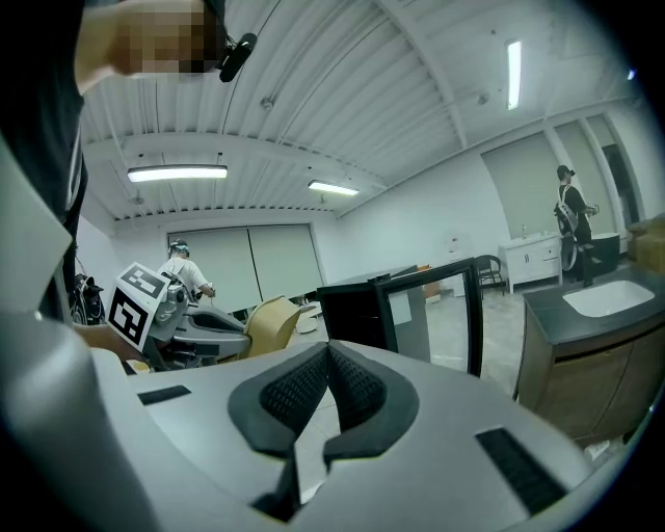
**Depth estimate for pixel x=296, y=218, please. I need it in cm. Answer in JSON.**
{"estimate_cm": 416.2}

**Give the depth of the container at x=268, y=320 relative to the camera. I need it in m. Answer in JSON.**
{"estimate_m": 0.209}

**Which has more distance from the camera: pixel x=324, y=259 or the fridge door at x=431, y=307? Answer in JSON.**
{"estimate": "pixel x=324, y=259"}

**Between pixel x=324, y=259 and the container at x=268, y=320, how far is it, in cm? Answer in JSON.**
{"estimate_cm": 430.2}

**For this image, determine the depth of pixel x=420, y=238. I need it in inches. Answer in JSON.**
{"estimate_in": 126.0}

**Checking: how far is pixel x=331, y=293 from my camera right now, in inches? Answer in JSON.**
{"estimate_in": 28.8}

